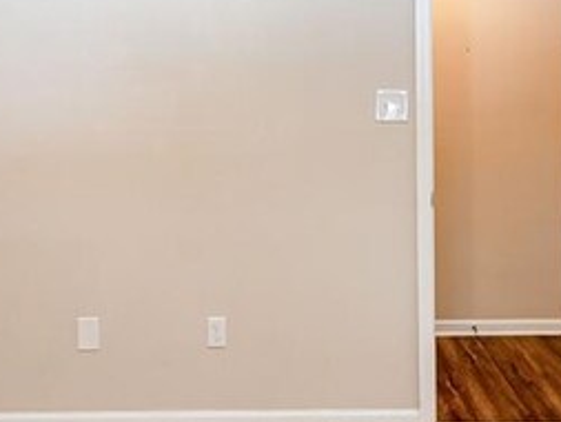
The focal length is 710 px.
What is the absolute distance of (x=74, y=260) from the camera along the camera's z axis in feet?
9.90

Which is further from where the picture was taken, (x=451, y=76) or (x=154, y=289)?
(x=451, y=76)

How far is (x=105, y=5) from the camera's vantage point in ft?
9.41

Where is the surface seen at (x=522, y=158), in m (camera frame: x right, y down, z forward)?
(1.39, -0.29, 3.94)

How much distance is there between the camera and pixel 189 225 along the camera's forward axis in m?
2.94

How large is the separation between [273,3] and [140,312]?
1324mm

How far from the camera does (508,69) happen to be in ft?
12.7

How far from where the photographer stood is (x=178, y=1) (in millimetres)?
2833

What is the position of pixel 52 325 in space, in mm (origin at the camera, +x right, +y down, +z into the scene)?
(-870, 428, 3056)

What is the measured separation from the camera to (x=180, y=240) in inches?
116

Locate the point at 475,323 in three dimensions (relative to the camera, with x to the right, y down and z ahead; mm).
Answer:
(1124, 636, 4070)

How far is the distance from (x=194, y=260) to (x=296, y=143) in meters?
0.61

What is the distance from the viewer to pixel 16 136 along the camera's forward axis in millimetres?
2977

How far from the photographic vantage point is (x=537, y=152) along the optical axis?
3920 mm

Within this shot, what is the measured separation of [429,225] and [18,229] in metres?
1.61

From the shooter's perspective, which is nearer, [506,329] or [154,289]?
[154,289]

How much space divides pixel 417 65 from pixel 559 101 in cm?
155

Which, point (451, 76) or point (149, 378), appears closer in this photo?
point (149, 378)

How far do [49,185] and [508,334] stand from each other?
8.41 feet

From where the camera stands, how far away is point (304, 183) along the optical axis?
2.86 m

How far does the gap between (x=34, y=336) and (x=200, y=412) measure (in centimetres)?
71
